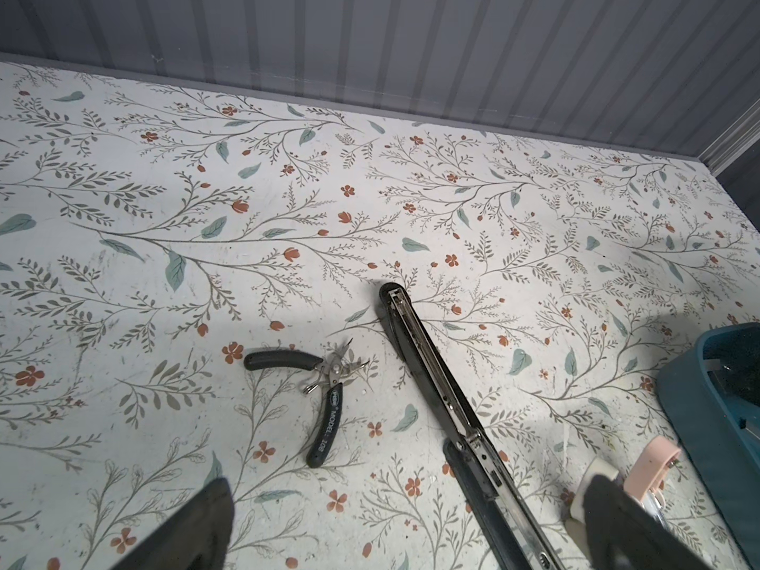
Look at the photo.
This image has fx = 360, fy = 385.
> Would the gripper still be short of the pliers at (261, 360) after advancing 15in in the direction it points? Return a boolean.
false
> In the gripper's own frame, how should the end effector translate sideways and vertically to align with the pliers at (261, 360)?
left by 11cm, down by 8cm
